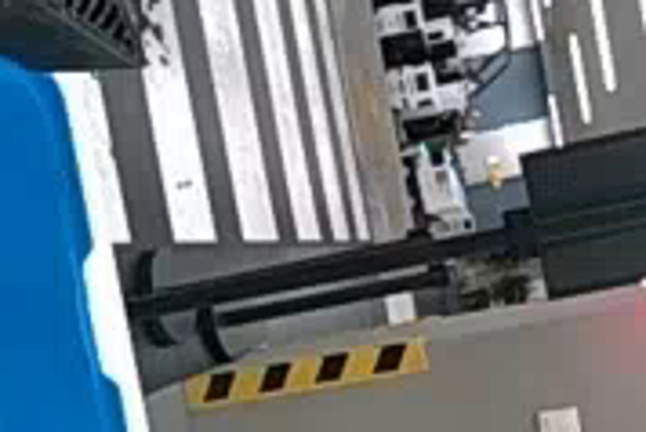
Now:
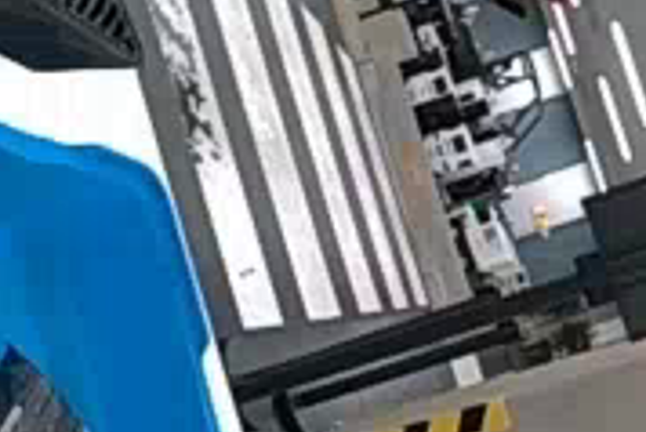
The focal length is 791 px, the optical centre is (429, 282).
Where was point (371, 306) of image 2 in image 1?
[311, 234]
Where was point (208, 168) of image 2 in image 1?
[155, 73]
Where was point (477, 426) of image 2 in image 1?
[394, 364]
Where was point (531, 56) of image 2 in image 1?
[506, 3]
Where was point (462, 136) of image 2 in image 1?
[426, 74]
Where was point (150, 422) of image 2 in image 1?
[23, 320]
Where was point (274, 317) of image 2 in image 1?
[207, 233]
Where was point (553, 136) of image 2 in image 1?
[518, 86]
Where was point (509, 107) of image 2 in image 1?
[478, 51]
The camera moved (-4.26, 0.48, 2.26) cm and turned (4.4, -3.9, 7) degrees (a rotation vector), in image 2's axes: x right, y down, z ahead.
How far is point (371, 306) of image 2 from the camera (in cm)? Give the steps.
Match in image 1: (311, 234)
Lens distortion: small
With the camera's turn undone = (311, 234) rotated by (-4.4, 3.9, -7) degrees = (364, 306)
Parallax in x = 364 − 371 = -7 px, too small to triangulate
Depth by eye ≈ 465.9 cm
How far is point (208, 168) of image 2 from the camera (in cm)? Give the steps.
Match in image 1: (155, 73)
Lens distortion: small
With the camera's turn undone = (155, 73) rotated by (-4.4, 3.9, -7) degrees = (199, 171)
Parallax in x = 199 − 208 = -9 px, too small to triangulate
Depth by eye ≈ 280.9 cm
